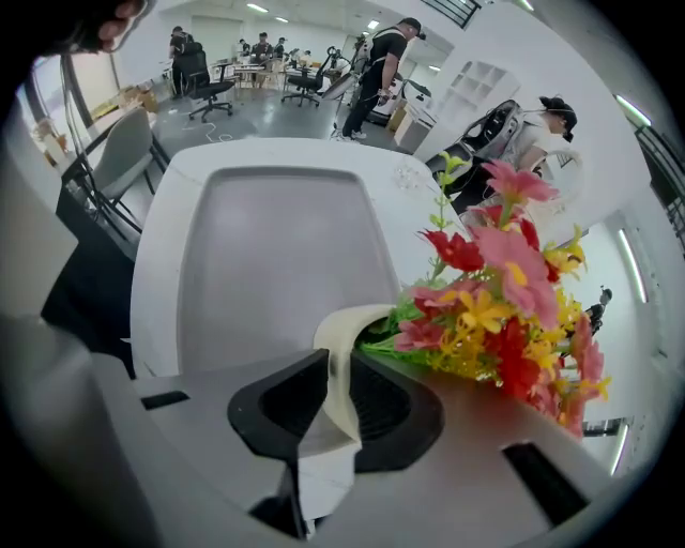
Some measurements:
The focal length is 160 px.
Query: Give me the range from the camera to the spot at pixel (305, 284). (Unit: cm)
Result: 18.8
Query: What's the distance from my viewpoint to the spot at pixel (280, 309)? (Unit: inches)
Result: 6.6
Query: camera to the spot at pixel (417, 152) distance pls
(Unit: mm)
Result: 1785
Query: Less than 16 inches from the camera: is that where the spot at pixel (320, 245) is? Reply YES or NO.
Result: YES.
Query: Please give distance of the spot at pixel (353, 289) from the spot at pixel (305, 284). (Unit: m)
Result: 0.060
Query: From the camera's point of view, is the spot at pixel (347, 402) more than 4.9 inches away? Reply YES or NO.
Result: NO.
